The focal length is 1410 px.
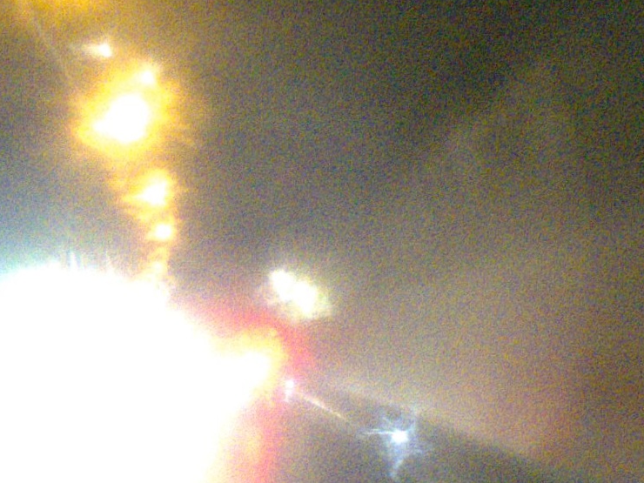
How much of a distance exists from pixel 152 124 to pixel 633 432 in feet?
39.8

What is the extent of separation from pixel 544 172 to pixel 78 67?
19.6 ft

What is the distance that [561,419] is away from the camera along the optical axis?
15663mm

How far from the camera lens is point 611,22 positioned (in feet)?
42.9

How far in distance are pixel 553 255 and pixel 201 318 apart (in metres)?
12.9

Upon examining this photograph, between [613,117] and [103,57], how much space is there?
697 centimetres

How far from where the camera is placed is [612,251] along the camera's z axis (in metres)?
14.4

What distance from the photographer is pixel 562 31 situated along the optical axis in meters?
14.7

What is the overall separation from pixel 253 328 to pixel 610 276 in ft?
48.4

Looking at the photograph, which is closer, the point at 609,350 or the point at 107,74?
the point at 609,350

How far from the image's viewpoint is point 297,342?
94.0 feet

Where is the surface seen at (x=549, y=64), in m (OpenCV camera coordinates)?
(2.49, -1.84, 15.60)

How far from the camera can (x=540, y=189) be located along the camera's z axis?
1755 cm

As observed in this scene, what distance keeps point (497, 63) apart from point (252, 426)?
13.7 m

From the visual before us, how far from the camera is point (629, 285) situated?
1433cm

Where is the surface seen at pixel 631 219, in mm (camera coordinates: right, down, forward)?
(3037, -197, 13929)

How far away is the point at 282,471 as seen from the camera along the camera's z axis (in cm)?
2853

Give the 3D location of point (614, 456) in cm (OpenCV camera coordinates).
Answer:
(285, 199, 1364)

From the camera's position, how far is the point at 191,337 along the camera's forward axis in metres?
28.7
